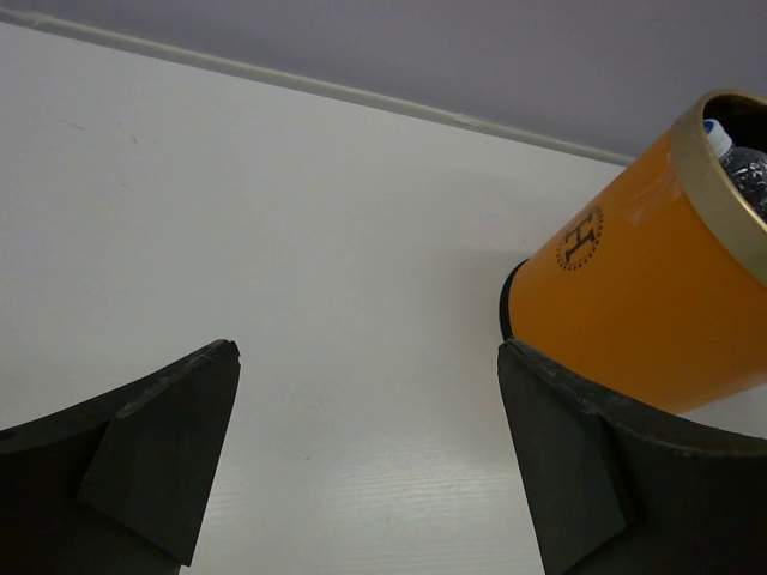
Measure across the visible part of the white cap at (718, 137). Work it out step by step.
Real size ≈ 2.9 cm
Edges: (710, 118), (726, 153)
Size in pixels = √((726 - 710)² + (153 - 118)²) = 38 px
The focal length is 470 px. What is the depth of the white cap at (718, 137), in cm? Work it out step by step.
Depth = focal length × real size / size in pixels = 470 × 2.9 / 38 = 35.9 cm
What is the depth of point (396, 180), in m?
0.576
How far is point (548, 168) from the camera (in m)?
0.698
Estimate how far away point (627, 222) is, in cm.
37.5
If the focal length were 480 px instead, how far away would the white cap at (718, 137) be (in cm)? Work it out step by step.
Depth = focal length × real size / size in pixels = 480 × 2.9 / 38 = 36.6 cm
